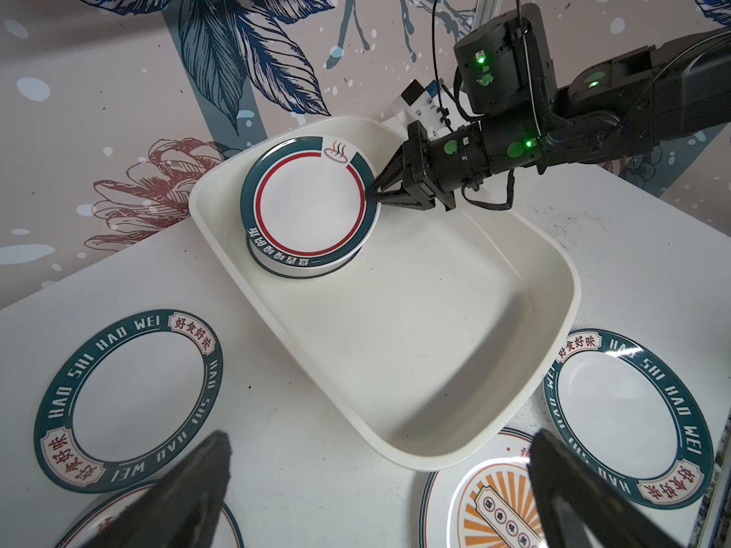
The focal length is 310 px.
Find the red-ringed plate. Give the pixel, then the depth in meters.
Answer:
(310,203), 0.426 meters

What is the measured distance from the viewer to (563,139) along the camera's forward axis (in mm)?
253

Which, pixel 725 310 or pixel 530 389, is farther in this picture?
pixel 725 310

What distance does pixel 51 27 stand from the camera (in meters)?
0.322

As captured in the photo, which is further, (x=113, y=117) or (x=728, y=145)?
(x=728, y=145)

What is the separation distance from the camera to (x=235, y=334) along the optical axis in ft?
1.327

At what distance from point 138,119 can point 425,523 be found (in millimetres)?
556

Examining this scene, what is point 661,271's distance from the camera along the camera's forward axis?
0.471m

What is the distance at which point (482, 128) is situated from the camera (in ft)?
0.983

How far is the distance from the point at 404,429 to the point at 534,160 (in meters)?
0.299

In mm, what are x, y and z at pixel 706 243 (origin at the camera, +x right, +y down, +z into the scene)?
(587, -49, 504)

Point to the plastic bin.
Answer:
(416, 341)

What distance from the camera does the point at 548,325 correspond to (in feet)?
1.156

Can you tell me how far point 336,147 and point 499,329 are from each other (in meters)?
0.325

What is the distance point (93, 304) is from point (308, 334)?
0.290 meters

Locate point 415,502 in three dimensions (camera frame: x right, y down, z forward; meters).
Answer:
(0.050, 0.214, 0.312)

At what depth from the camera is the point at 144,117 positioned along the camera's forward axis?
0.417m

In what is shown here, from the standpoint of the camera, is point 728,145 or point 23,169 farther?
point 728,145

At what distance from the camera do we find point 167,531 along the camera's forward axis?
70 mm
